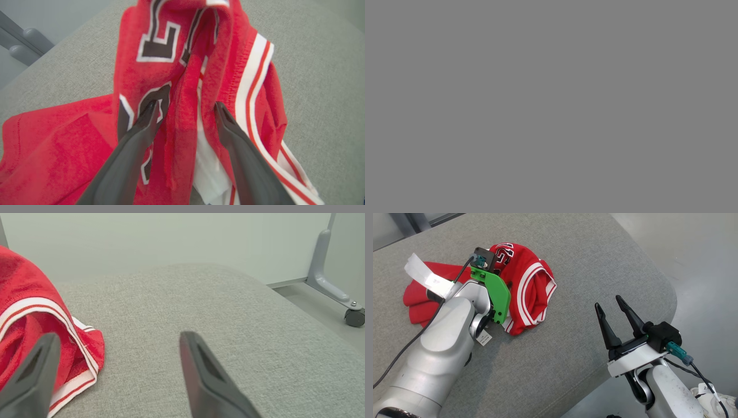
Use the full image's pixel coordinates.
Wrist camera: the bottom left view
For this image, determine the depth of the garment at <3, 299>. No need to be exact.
23 centimetres.
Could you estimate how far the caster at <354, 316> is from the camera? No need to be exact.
104 centimetres.
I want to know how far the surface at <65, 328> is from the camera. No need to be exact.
25 centimetres.
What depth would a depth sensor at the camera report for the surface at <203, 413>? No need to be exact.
9 centimetres.
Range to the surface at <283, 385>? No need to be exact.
29 centimetres.
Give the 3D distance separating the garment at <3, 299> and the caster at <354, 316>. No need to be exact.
104 centimetres.
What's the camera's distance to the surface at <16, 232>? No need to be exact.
67 centimetres.
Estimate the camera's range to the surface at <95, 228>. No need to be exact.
74 centimetres.
